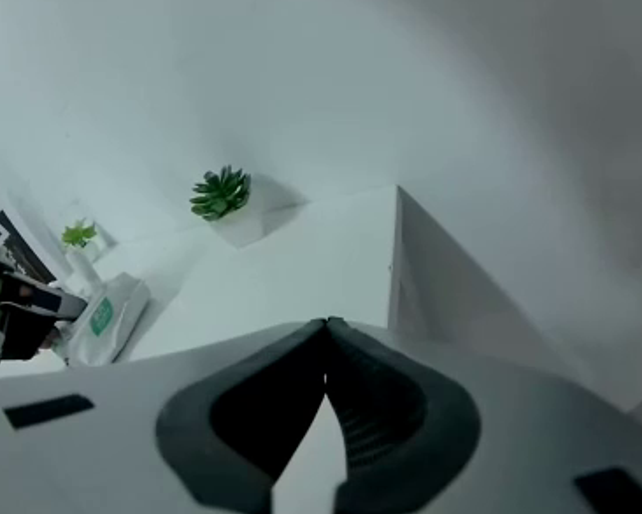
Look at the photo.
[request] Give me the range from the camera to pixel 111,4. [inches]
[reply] approximately 6.6 inches
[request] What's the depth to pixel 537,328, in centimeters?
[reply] approximately 35.9 centimeters
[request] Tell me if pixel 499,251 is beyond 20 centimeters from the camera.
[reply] yes
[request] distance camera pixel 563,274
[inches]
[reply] approximately 11.0 inches
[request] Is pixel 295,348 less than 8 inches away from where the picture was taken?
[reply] yes
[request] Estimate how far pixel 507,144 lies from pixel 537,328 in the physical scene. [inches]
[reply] approximately 12.9 inches
